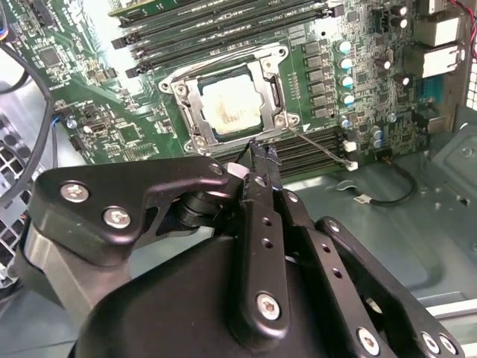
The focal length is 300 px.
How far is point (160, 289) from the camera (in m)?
0.06
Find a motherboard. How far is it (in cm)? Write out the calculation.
Location: (151, 78)
Opposite edges: (51, 89), (443, 89)
Size in the image = 443 - 51 = 392 px
Physical size ≈ 30.6 cm
Depth = focal length * physical size / size in the image = 300 * 30.6 / 392 = 23.4 cm
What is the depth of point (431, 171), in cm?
22.3
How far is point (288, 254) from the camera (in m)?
0.10
